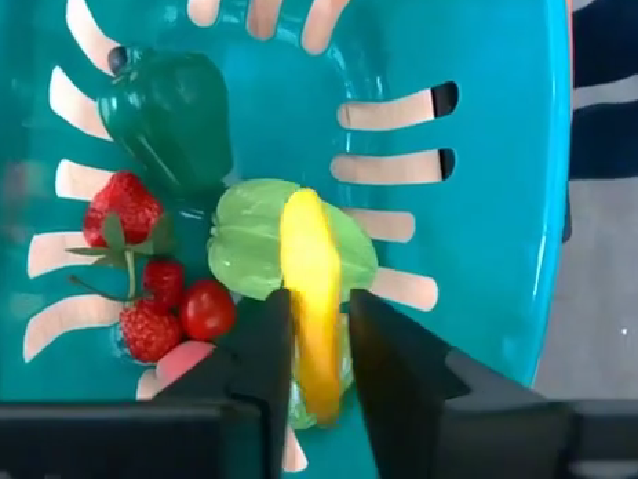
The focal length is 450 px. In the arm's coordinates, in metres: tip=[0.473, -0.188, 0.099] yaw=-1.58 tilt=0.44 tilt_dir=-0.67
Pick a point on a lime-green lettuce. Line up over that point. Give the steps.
Lime-green lettuce: pixel (250, 243)
Going straight down, the gripper lands at: (262, 281)
Error right in the image ≈ -0.005 m
Error up in the image ≈ 0.015 m
Image right, in the arm's axes = (cos(yaw), sin(yaw)) = (cos(-1.58), sin(-1.58)) = (-0.009, -1.000)
Image up, in the arm's axes = (-sin(yaw), cos(yaw)) = (1.000, -0.009)
Move = error right × image right + error up × image up = -0.005 × (-0.009, -1.000) + 0.015 × (1.000, -0.009) = (0.015, 0.005) m
Target = tip + move = (0.473, -0.188) + (0.015, 0.005) = (0.488, -0.183) m
Distance to move = √(0.015² + 0.005²) = 0.016 m
Lined up before moving (within 0.02 m)? 0.016 < 0.02, so yes
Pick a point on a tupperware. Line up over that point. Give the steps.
Tupperware: pixel (505, 189)
Going straight down, the gripper lands at: (262, 281)
Error right in the image ≈ 0.073 m
Error up in the image ≈ 0.034 m
Image right, in the arm's axes = (cos(yaw), sin(yaw)) = (cos(-1.58), sin(-1.58)) = (-0.009, -1.000)
Image up, in the arm's axes = (-sin(yaw), cos(yaw)) = (1.000, -0.009)
Move = error right × image right + error up × image up = 0.073 × (-0.009, -1.000) + 0.034 × (1.000, -0.009) = (0.033, -0.073) m
Target = tip + move = (0.473, -0.188) + (0.033, -0.073) = (0.506, -0.261) m
Distance to move = √(0.033² + (-0.073)²) = 0.080 m
Lined up before moving (within 0.02 m)? 0.080 ≥ 0.02, so no
